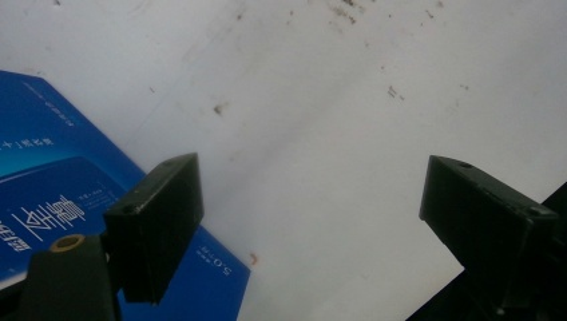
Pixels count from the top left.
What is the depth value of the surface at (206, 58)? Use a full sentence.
The distance from the camera to the surface at (206, 58) is 23.7 centimeters.
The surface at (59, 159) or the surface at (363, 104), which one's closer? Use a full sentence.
Checking the surface at (363, 104) against the surface at (59, 159), the one with less depth is the surface at (59, 159).
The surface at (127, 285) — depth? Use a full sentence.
The surface at (127, 285) lies at roughly 7.3 centimeters from the camera.
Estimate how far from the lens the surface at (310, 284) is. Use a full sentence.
The distance from the camera to the surface at (310, 284) comes out to 26.7 centimeters.
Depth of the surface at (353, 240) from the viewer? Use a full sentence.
The camera sees the surface at (353, 240) at a depth of 25.9 centimeters.
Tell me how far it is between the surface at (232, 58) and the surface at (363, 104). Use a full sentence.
Going straight from the surface at (232, 58) to the surface at (363, 104) covers 11.4 centimeters.
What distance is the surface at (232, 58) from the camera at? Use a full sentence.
In this image, the depth of the surface at (232, 58) is roughly 23.6 centimeters.
